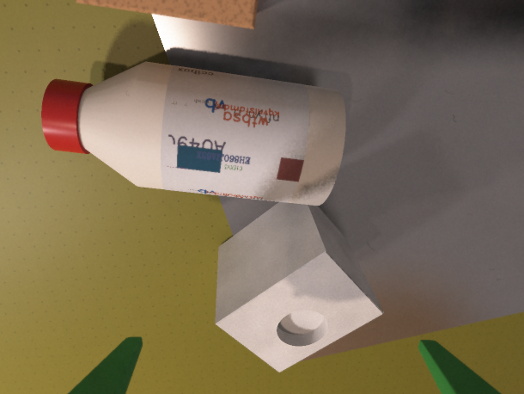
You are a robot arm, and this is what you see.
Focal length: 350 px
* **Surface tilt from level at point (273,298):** 0 deg
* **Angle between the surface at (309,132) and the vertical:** 59 deg
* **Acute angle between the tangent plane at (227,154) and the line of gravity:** 87 deg
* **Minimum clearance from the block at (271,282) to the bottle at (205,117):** 6 millimeters
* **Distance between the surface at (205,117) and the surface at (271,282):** 78 millimeters
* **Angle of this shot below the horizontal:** 62 deg
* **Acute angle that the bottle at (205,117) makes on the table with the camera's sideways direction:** 9 deg
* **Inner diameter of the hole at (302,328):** 25 millimeters
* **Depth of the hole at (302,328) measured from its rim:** 7 millimeters
